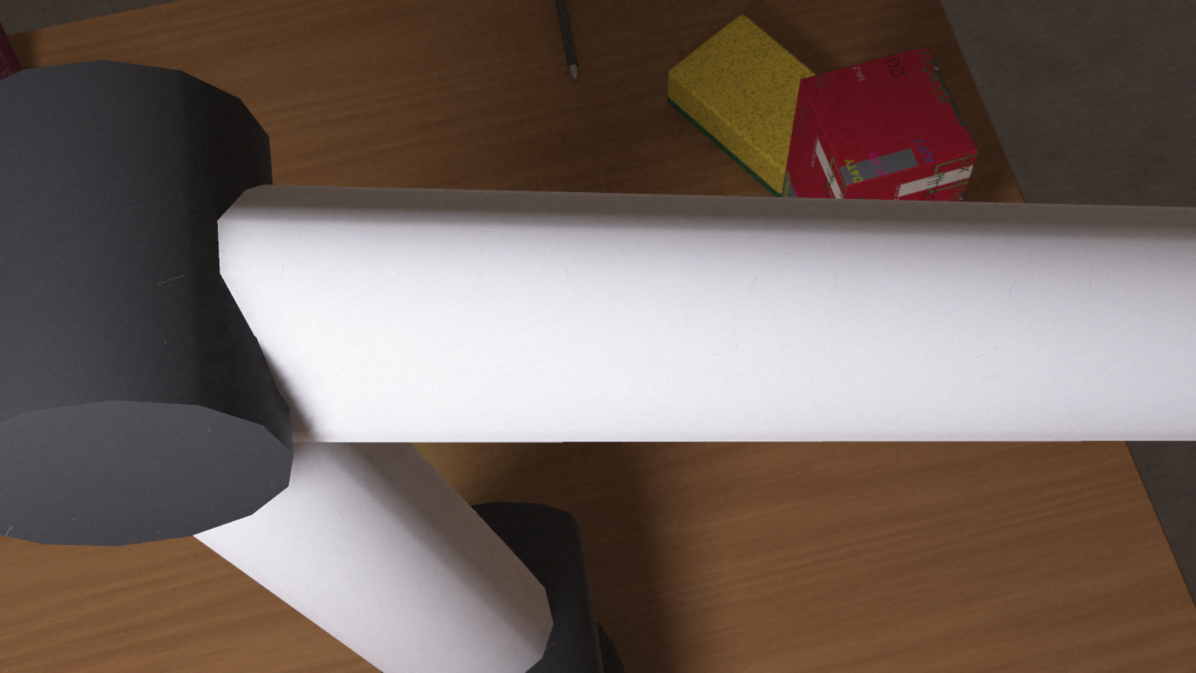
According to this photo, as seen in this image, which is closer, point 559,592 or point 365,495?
point 365,495

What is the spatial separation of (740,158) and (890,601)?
30.5cm

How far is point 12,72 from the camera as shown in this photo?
1.166m

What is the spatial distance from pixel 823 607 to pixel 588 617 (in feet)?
0.672

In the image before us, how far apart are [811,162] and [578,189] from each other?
211 millimetres

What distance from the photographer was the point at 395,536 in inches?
27.72

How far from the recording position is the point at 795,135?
104.3cm

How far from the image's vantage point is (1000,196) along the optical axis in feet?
3.907

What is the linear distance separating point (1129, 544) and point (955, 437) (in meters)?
0.508

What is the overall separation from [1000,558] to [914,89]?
0.281 metres

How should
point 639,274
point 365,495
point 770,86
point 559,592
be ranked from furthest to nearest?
point 770,86
point 559,592
point 365,495
point 639,274

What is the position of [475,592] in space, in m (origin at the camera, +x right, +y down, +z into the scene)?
(-0.052, 0.108, 0.784)

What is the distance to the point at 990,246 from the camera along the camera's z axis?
596 millimetres

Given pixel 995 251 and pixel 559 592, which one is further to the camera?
pixel 559 592

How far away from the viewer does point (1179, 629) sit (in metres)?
1.059

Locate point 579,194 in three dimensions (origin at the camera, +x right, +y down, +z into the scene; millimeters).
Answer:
(-6, -46, 598)

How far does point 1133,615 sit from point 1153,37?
110.3 centimetres

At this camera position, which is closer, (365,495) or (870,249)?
(870,249)

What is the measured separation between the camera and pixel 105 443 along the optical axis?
1.728ft

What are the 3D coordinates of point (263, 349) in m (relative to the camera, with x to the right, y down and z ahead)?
(-0.098, 0.004, 0.546)

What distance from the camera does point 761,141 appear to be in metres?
1.170

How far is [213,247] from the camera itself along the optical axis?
21.44 inches

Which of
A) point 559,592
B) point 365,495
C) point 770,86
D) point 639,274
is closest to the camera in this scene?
point 639,274
